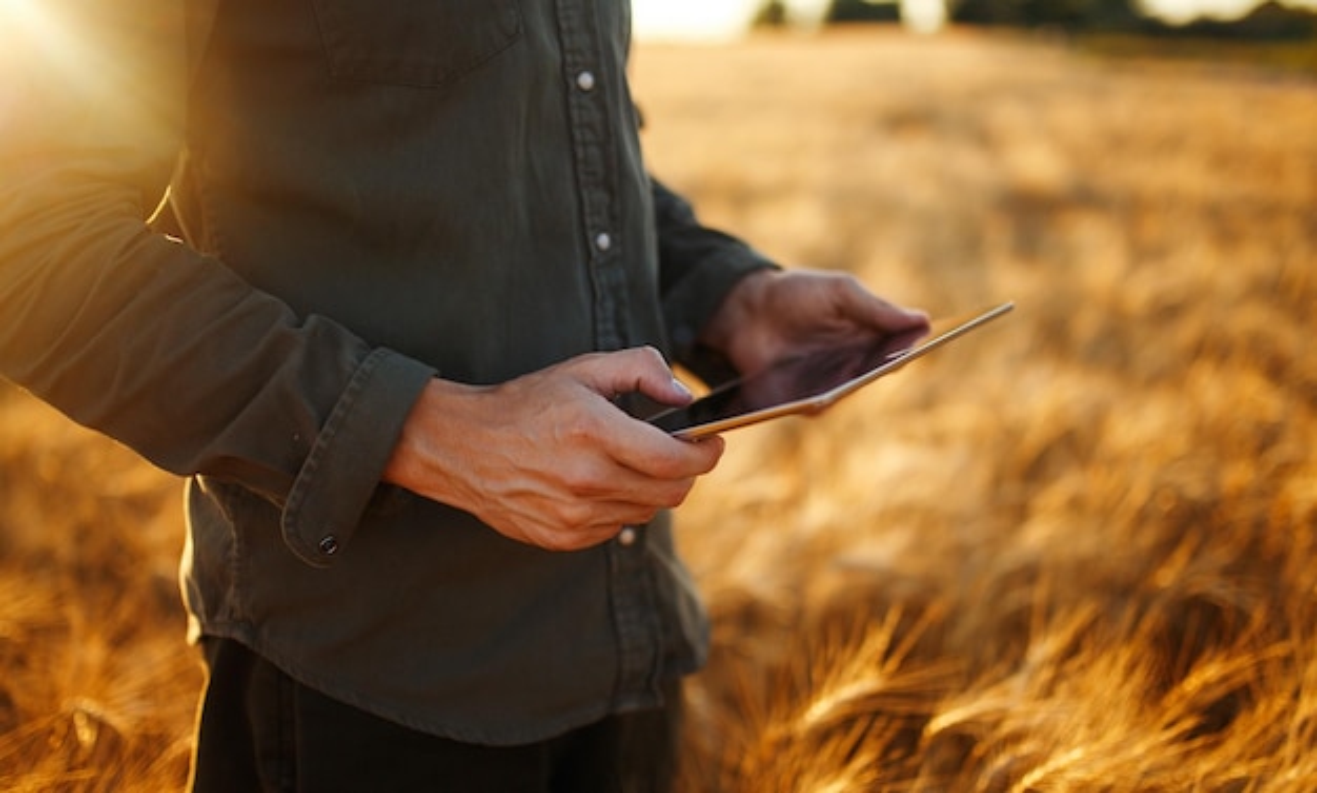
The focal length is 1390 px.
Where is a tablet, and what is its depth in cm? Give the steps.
Position in the image: (815, 379)
Endpoints: (659, 425), (1012, 308)
Size in the image = sqrt((1012 - 659)^2 + (425 - 308)^2) = 372 px
True size: about 19.4 cm
Distance = focal length * true size / size in the image = 1390 * 19.4 / 372 = 72.5 cm
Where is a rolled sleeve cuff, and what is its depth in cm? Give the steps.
Position in the image: (350, 457)
Endpoints: (301, 558), (402, 356)
Size in the image = sqrt((402 - 301)^2 + (558 - 356)^2) = 226 px
True size: about 9.3 cm
Distance = focal length * true size / size in the image = 1390 * 9.3 / 226 = 57.2 cm
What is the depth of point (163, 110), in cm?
57.0
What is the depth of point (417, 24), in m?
0.611
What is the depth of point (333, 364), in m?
0.575
